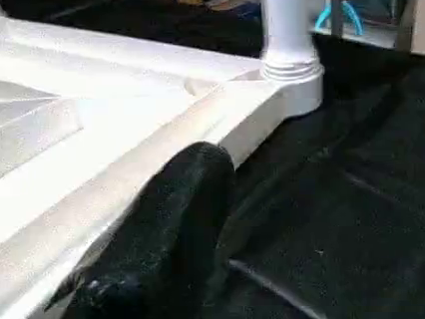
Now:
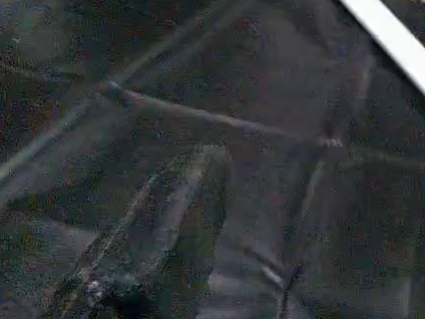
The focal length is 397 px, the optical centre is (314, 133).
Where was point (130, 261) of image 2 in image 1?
on the gripper
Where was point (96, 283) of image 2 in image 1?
on the gripper
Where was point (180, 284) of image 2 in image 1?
on the gripper
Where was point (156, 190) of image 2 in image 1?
on the gripper
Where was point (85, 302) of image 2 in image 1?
on the gripper
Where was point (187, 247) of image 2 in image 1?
on the gripper
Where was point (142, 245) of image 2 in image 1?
on the gripper
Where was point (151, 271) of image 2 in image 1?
on the gripper
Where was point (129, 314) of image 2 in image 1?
on the gripper
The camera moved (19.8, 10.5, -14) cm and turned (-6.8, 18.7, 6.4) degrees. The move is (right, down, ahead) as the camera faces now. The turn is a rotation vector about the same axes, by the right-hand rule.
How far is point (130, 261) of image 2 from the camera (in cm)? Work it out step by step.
In image 1: it moves with the camera, so can't triangulate
Depth by eye ≈ 6.2 cm
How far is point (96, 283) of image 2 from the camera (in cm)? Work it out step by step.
In image 1: it moves with the camera, so can't triangulate
Depth by eye ≈ 5.8 cm
